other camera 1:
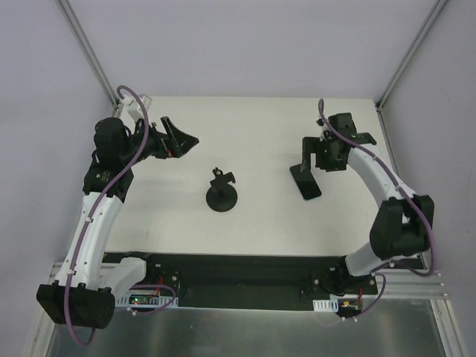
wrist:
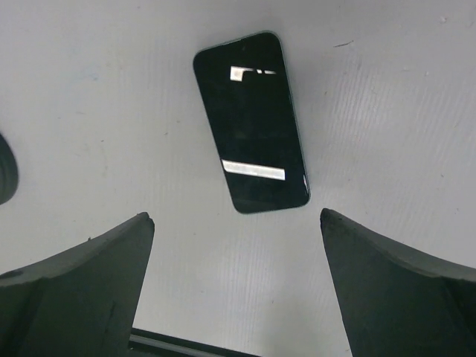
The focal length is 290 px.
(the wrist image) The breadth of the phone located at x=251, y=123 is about 2.7in.
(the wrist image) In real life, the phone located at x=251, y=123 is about 5.5in long.
